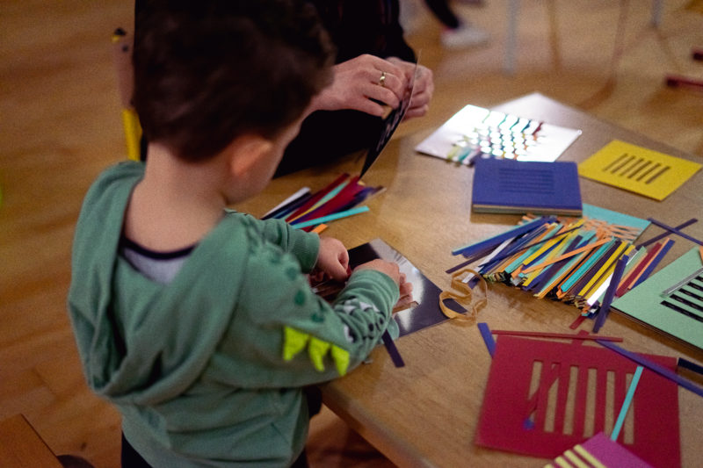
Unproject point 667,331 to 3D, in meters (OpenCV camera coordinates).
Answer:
(0.43, 0.13, 0.94)

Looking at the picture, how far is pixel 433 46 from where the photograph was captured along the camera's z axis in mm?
3826

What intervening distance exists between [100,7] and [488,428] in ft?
14.7

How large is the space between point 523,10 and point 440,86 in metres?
1.36

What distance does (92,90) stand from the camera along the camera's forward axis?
11.5 feet

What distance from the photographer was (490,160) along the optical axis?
134 cm

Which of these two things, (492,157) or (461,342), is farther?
(492,157)

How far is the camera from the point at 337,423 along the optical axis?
1.74 meters

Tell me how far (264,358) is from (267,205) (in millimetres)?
532

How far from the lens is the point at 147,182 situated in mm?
805

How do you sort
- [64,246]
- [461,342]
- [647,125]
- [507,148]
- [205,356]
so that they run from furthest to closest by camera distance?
[647,125] > [64,246] > [507,148] > [461,342] > [205,356]

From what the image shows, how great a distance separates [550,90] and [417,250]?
8.08 feet

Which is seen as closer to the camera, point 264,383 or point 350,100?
point 264,383

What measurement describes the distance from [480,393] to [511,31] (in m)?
2.98

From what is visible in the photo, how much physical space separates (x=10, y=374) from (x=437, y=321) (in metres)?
1.43

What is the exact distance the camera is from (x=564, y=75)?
346cm

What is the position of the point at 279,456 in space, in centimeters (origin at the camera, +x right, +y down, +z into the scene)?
(-9, 28, 86)

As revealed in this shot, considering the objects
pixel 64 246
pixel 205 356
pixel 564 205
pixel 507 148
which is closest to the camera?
pixel 205 356

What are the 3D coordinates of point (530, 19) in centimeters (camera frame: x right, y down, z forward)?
(110, -132, 418)

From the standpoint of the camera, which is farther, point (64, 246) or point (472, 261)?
point (64, 246)

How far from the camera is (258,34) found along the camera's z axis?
689mm

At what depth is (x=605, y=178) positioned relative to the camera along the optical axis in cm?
128

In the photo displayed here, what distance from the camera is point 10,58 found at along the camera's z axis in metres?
3.79
